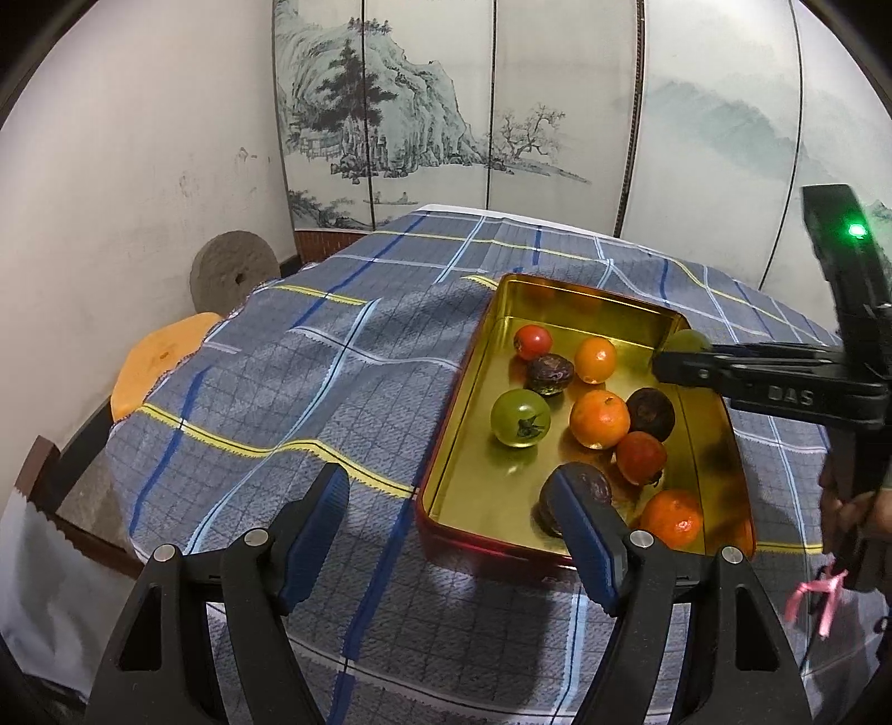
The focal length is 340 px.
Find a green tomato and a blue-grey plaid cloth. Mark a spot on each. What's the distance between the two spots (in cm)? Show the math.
Green tomato: at (519, 417), depth ≈ 19.5 cm
Blue-grey plaid cloth: at (313, 380), depth ≈ 25.5 cm
Offset in the image plane ≈ 14.9 cm
Depth offset = 25.5 - 19.5 = 6.0 cm
Total distance = √(offset in the image plane² + depth offset²) = √(14.9² + 6.0²) = 16.1 cm
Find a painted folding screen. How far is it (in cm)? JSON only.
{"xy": [446, 112], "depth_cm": 92.7}
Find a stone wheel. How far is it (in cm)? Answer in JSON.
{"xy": [234, 271], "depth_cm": 124.9}
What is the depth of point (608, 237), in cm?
54.6
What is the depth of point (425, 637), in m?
0.13
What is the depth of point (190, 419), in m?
0.21
